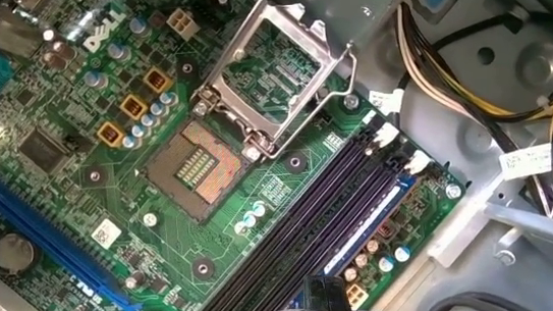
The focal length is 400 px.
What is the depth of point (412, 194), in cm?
21.6
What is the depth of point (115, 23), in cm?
21.1
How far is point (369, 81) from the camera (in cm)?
22.3
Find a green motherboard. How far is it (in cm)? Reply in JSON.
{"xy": [54, 137], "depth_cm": 21.2}
